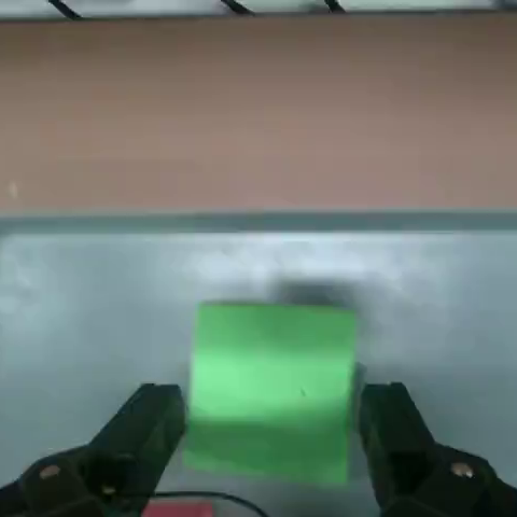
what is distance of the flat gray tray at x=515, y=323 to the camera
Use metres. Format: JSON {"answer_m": 0.210}
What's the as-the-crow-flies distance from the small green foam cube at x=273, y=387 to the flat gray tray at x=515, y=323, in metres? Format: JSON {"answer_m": 0.134}
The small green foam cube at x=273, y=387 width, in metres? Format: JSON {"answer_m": 0.058}
